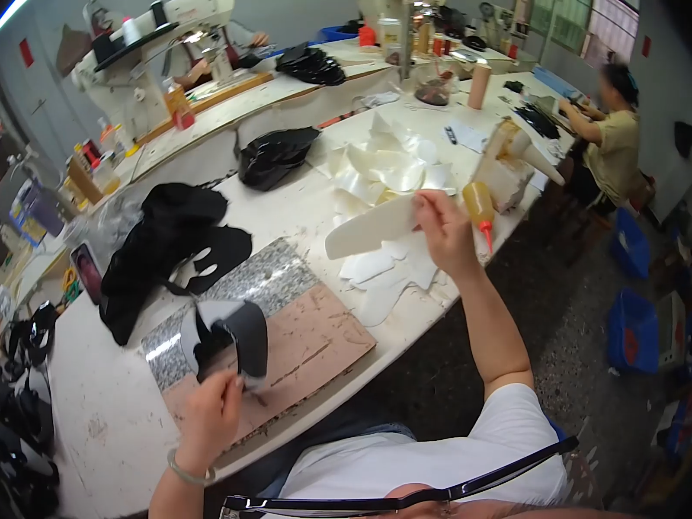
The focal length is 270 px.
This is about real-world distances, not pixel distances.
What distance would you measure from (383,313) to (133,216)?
0.664m

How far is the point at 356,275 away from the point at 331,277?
0.048 metres

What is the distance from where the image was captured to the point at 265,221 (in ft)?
1.883

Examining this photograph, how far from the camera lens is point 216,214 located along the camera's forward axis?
0.573 metres

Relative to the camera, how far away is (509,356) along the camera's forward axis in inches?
12.37

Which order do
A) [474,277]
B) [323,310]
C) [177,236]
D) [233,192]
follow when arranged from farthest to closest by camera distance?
[233,192] > [177,236] > [323,310] > [474,277]

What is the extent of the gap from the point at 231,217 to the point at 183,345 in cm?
30.9

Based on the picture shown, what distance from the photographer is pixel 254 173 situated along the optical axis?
1.912 ft

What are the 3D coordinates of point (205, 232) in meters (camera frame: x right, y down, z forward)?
(-0.324, -0.063, 0.554)

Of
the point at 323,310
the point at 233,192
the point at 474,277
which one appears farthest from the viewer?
the point at 233,192

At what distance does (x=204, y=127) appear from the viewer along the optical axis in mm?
641

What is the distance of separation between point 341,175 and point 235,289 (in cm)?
34.2

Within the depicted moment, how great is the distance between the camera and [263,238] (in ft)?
1.808

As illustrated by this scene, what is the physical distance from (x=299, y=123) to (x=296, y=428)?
0.833m

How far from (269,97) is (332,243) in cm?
63.6

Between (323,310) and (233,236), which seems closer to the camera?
(323,310)

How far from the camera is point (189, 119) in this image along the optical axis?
2.120ft

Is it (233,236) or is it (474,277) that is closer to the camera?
(474,277)

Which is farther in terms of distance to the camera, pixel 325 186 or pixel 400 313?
pixel 325 186

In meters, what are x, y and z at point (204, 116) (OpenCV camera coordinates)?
(-0.445, -0.455, 0.672)

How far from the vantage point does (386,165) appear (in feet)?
1.856

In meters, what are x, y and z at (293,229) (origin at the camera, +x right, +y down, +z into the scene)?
(-0.112, -0.064, 0.564)

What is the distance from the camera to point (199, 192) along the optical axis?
58.8 cm
